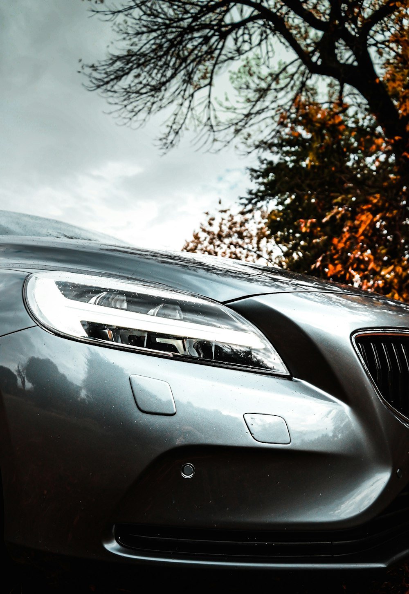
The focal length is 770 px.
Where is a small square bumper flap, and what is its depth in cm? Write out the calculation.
Position in the image: (267, 428)
Endpoints: (244, 418), (291, 439)
Span in the image = sqrt((291 - 244)**2 + (439 - 418)**2) = 51 px
Real span ~ 9.5 cm
Distance from the camera = focal length * real span / span in the image = 770 * 9.5 / 51 = 143.4 cm
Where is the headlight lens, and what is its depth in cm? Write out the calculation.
Position in the image: (146, 320)
Endpoints: (25, 292), (276, 352)
Span in the image = sqrt((276 - 25)**2 + (352 - 292)**2) = 258 px
Real span ~ 52.1 cm
Distance from the camera = focal length * real span / span in the image = 770 * 52.1 / 258 = 155.5 cm
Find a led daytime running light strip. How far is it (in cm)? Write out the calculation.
Position in the image: (126, 319)
Endpoints: (37, 303), (264, 344)
Span in the image = sqrt((264 - 37)**2 + (344 - 303)**2) = 231 px
Real span ~ 45.7 cm
Distance from the camera = focal length * real span / span in the image = 770 * 45.7 / 231 = 152.3 cm
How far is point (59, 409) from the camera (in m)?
1.406
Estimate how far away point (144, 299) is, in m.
1.596
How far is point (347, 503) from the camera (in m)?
1.485
